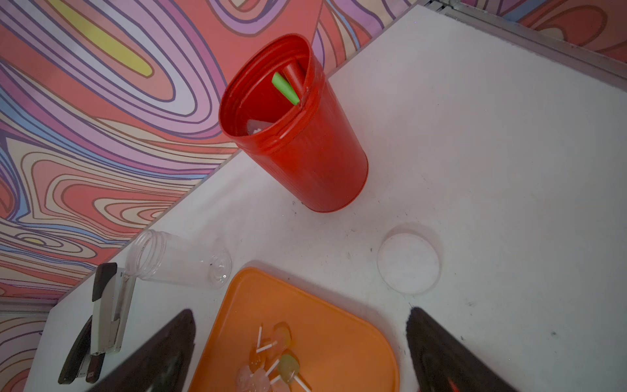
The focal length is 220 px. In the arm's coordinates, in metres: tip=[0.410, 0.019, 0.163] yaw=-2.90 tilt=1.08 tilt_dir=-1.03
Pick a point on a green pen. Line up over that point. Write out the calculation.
Green pen: at (284, 89)
Spot straight below the gripper: (379, 330)
Gap right in the image ≈ -0.040 m
Gap up in the image ≈ 0.212 m
Image right, in the arm's axes = (cos(yaw), sin(yaw)) = (cos(-2.90), sin(-2.90)) = (-0.971, -0.239)
Image up, in the arm's axes = (-sin(yaw), cos(yaw)) = (0.239, -0.971)
Move = gap right × image right + gap up × image up = -0.040 × (-0.971, -0.239) + 0.212 × (0.239, -0.971) = (0.090, -0.196) m
Goal = tip + move = (0.410, 0.019) + (0.090, -0.196) = (0.500, -0.177) m
Distance to move = √(0.090² + (-0.196)²) = 0.216 m
Lined up before moving (within 0.02 m)? 0.216 ≥ 0.02, so no
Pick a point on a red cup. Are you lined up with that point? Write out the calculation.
Red cup: at (298, 136)
Spot straight below the gripper: (379, 330)
Gap right in the image ≈ -0.017 m
Gap up in the image ≈ 0.127 m
Image right, in the arm's axes = (cos(yaw), sin(yaw)) = (cos(-2.90), sin(-2.90)) = (-0.971, -0.239)
Image up, in the arm's axes = (-sin(yaw), cos(yaw)) = (0.239, -0.971)
Move = gap right × image right + gap up × image up = -0.017 × (-0.971, -0.239) + 0.127 × (0.239, -0.971) = (0.047, -0.119) m
Goal = tip + move = (0.410, 0.019) + (0.047, -0.119) = (0.457, -0.100) m
Distance to move = √(0.047² + (-0.119)²) = 0.128 m
Lined up (within 0.02 m)? 0.128 ≥ 0.02, so no
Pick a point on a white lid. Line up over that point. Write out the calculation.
White lid: at (408, 263)
Spot straight below the gripper: (379, 330)
Gap right in the image ≈ 0.037 m
Gap up in the image ≈ 0.052 m
Image right, in the arm's axes = (cos(yaw), sin(yaw)) = (cos(-2.90), sin(-2.90)) = (-0.971, -0.239)
Image up, in the arm's axes = (-sin(yaw), cos(yaw)) = (0.239, -0.971)
Move = gap right × image right + gap up × image up = 0.037 × (-0.971, -0.239) + 0.052 × (0.239, -0.971) = (-0.023, -0.059) m
Goal = tip + move = (0.410, 0.019) + (-0.023, -0.059) = (0.387, -0.040) m
Distance to move = √((-0.023)² + (-0.059)²) = 0.063 m
Lined up before moving (within 0.02 m)? 0.063 ≥ 0.02, so no
